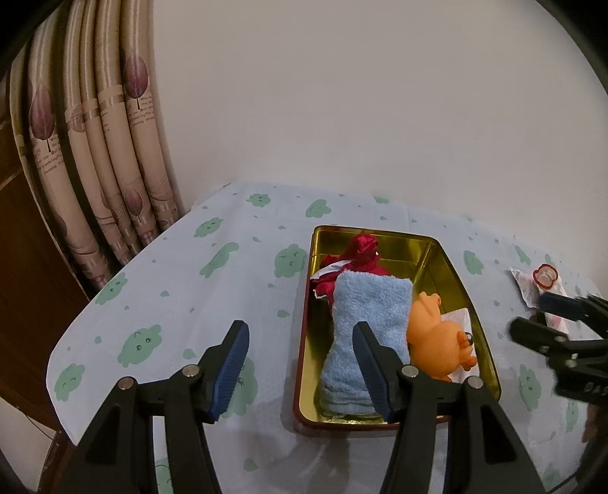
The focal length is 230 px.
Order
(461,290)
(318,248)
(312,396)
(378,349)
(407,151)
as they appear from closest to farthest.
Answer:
1. (378,349)
2. (312,396)
3. (461,290)
4. (318,248)
5. (407,151)

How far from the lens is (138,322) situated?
0.746ft

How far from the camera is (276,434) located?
14.9 cm

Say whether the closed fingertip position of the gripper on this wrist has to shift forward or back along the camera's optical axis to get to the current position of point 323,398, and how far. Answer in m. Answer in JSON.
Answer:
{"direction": "forward", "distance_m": 0.029}

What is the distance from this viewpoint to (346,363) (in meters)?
0.161

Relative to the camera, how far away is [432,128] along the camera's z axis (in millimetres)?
343

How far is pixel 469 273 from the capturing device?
11.87 inches

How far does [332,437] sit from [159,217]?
2.473 feet

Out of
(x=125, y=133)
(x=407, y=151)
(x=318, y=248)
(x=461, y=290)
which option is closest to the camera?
(x=461, y=290)

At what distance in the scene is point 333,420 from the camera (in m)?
0.159

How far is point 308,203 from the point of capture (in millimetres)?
458

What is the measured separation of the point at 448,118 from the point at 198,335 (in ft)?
1.744

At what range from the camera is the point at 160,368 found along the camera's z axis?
0.604ft

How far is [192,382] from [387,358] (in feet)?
0.241

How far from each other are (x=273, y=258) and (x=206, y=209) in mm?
224

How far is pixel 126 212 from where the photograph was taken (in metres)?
0.544

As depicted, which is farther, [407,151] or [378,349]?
[407,151]

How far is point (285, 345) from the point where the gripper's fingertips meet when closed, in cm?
10.5

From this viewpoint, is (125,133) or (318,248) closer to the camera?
(318,248)

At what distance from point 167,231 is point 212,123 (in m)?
0.310

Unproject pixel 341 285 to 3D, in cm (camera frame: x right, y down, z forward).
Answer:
(3.2, 1.7, 17.5)

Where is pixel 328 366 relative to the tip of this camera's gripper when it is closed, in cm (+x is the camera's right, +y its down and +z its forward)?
(2.3, 4.6, 3.8)

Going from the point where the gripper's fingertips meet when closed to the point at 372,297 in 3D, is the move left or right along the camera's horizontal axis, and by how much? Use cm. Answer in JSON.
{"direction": "right", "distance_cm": 5.5}

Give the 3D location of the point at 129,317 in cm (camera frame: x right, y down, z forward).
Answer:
(-21.3, 6.9, 23.0)

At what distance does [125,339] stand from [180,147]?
57.2 centimetres

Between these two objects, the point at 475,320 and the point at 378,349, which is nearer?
the point at 378,349

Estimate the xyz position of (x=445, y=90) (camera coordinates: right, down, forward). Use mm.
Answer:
(274, -322, 281)
